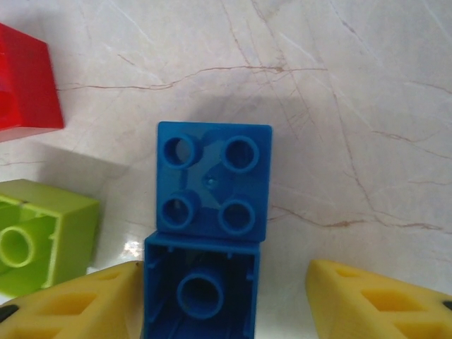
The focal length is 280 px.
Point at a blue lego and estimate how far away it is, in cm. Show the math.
Pixel: (214, 165)
Edges: (210, 238), (215, 124)
Apparent span = √((215 − 210)² + (238 − 124)²) = 114 px
Physical span ≈ 3.1 cm
Distance from the camera = focal length × physical span / apparent span = 280 × 3.1 / 114 = 7.6 cm
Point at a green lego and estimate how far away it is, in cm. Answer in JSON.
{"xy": [47, 222], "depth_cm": 8.9}
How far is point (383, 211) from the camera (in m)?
0.087
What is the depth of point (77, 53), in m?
0.098
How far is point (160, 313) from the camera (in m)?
0.080
